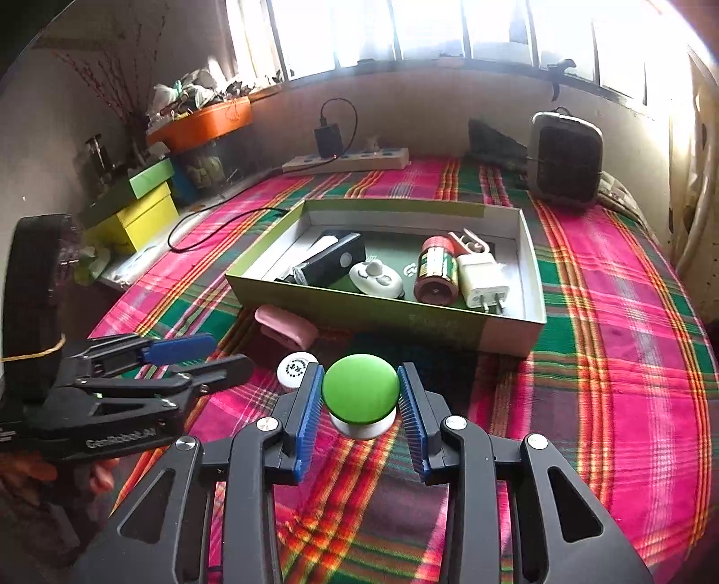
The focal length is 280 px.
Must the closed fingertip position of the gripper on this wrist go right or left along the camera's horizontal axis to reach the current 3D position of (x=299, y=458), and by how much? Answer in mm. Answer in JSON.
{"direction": "left", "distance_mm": 18}

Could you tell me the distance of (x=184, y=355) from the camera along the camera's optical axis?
0.165 metres

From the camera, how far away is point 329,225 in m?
0.319

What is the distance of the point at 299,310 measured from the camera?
206 millimetres

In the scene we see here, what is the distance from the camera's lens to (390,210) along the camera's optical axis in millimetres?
280

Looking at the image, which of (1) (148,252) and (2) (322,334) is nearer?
(2) (322,334)

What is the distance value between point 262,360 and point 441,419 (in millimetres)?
148

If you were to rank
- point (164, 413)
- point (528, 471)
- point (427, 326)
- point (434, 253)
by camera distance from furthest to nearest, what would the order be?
1. point (434, 253)
2. point (427, 326)
3. point (164, 413)
4. point (528, 471)

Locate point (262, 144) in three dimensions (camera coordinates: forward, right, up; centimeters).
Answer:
(61.5, -25.2, 41.6)

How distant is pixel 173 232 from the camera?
444mm

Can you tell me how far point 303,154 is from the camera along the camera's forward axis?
606 millimetres

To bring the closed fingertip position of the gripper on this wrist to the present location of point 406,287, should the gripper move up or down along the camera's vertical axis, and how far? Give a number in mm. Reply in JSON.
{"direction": "up", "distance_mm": 48}

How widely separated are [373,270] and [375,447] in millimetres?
123

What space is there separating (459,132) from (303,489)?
59.7 centimetres

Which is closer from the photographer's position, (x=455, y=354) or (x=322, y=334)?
(x=455, y=354)

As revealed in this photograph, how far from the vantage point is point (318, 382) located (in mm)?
107

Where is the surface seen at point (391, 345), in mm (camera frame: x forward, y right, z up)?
(183, 23, -29)

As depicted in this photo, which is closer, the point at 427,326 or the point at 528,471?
the point at 528,471

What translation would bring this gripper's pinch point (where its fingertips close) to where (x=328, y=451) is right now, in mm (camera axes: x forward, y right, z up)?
(9, -17, -47)

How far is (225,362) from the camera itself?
0.448ft

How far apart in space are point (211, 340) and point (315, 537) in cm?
14.8

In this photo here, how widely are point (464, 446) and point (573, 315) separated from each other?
17.9 cm

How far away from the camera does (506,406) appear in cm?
13.8

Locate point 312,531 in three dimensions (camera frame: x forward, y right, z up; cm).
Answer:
(10.4, -2.3, -11.8)

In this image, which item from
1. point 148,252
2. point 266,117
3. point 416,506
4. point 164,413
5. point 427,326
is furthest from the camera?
point 266,117

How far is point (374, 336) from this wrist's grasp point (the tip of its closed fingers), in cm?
6.4

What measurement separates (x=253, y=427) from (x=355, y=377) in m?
0.051
